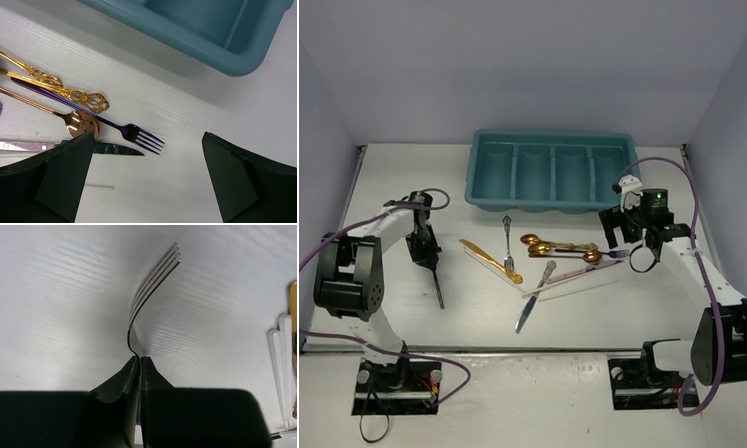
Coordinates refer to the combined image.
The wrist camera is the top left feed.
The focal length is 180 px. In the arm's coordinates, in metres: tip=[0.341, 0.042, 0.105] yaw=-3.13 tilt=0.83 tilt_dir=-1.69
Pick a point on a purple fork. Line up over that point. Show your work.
Purple fork: pixel (139, 134)
Where the gripper would land: (137, 122)
Offset right in the picture ≈ 0.002 m
Offset up in the picture ≈ -0.016 m
Picture right, in the arm's axes = (cos(yaw), sin(yaw)) = (cos(-3.13), sin(-3.13)) = (-1.000, -0.012)
Picture up, in the arm's axes = (-sin(yaw), cos(yaw)) = (0.012, -1.000)
Move = offset right × picture right + offset up × picture up = 0.002 × (-1.000, -0.012) + (-0.016) × (0.012, -1.000) = (-0.002, 0.016) m
Goal = tip + move = (0.341, 0.042) + (-0.002, 0.016) = (0.339, 0.058) m
Length of the move = √((-0.002)² + 0.016²) = 0.016 m
Lined up before moving (within 0.02 m)? 0.016 < 0.02, so yes
